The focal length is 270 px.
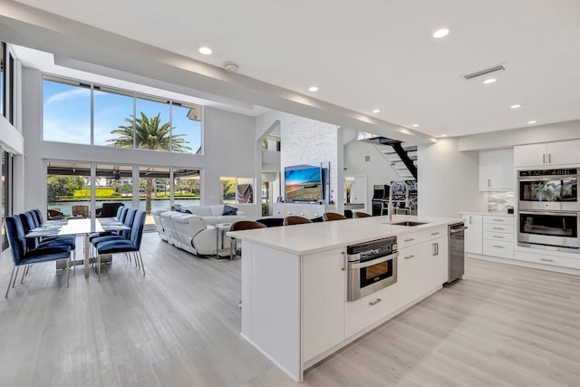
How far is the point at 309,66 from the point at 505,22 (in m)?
1.56

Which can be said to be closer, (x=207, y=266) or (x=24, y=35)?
(x=24, y=35)

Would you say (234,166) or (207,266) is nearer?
(207,266)

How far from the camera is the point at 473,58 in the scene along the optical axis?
8.34 feet

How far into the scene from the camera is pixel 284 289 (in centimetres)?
194

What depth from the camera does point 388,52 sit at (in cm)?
245

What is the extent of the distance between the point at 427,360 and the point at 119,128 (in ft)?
31.1

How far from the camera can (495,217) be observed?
508 cm

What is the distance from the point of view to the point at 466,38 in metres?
2.22

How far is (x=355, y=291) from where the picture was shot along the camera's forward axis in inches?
86.8

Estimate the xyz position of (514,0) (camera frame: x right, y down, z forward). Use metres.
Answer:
(1.46, -1.25, 1.78)

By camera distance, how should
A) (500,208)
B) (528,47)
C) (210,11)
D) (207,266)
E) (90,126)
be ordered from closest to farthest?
(210,11)
(528,47)
(207,266)
(500,208)
(90,126)

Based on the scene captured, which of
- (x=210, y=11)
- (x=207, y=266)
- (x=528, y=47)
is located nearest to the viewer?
(x=210, y=11)

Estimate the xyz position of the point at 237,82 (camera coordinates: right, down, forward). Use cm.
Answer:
(-55, -117, 289)

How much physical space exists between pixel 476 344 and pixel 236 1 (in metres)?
3.21

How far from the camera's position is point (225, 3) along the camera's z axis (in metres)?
1.85

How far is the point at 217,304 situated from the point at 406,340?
1946 millimetres

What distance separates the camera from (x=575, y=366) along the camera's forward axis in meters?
2.02

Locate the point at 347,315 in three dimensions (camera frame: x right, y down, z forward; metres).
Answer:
(0.46, 0.98, 2.20)

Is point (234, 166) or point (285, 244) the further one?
point (234, 166)

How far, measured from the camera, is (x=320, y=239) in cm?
223

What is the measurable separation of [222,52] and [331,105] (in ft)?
6.03

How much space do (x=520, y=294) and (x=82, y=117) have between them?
10461 mm
